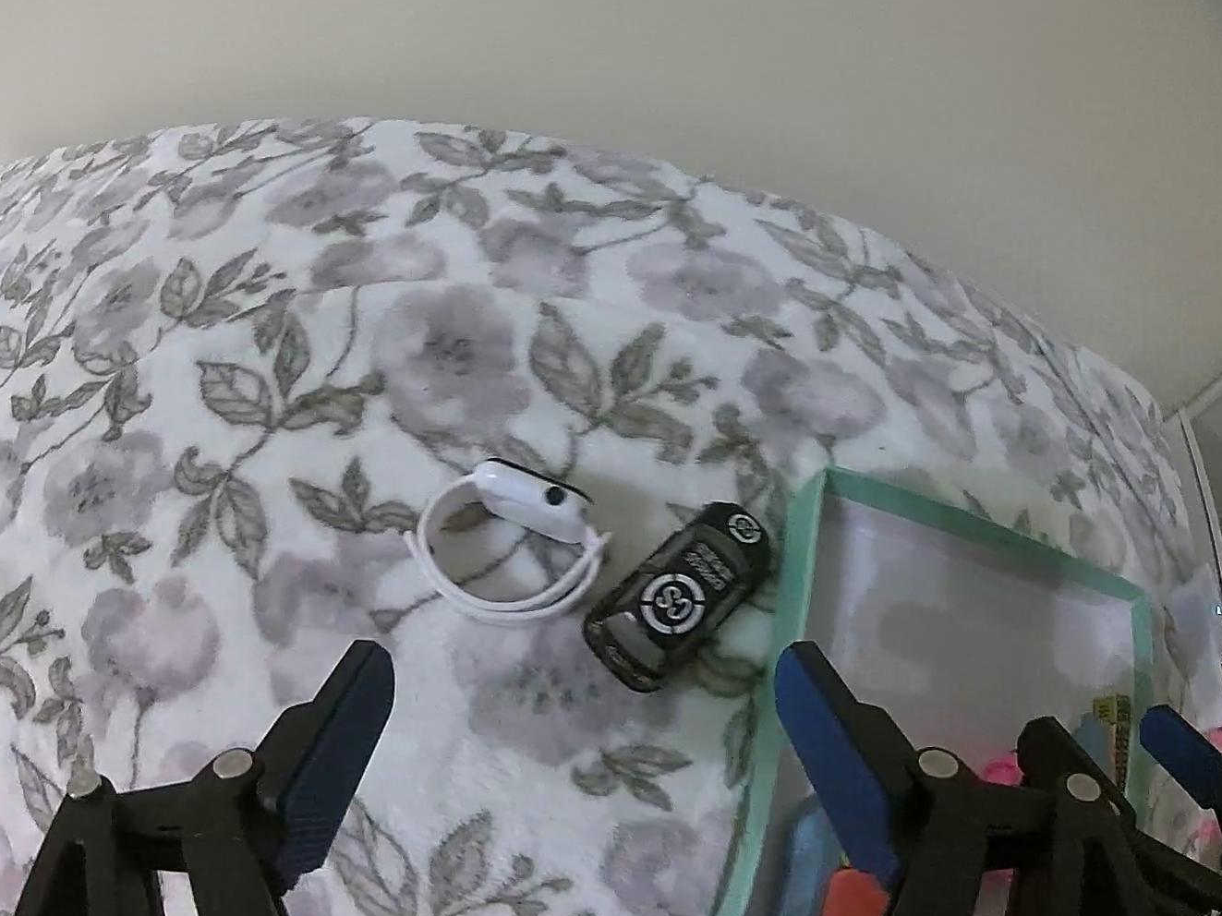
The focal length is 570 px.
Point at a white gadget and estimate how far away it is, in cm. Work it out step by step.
Position in the image: (518, 494)
Edges: (439, 492), (583, 595)
Size in the image = √((583 − 439)² + (595 − 492)²) = 177 px
True size ≈ 5.7 cm
Depth = focal length × true size ÷ size in the image = 570 × 5.7 ÷ 177 = 18.4 cm
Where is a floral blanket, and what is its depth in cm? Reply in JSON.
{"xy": [154, 415], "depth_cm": 19.7}
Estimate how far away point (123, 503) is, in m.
0.179
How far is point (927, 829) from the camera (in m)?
0.055
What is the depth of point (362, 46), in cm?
26.2
